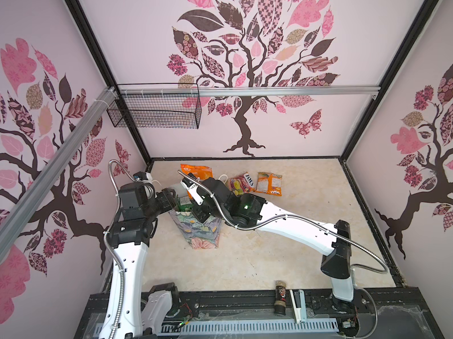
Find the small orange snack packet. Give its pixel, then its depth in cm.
(271, 183), 108.0 cm
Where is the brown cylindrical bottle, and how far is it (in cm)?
(280, 304), 73.3 cm
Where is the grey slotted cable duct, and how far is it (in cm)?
(239, 326), 71.3 cm
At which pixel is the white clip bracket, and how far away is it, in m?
(301, 315), 0.709 m
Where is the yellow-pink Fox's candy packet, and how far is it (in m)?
(241, 184), 1.064 m
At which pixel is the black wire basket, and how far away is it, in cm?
(147, 104), 96.1 cm
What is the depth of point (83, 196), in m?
0.748
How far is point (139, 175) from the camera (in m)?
0.631
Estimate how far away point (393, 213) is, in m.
0.864
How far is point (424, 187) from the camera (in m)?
0.753
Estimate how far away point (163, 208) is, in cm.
65.1
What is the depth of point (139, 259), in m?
0.458
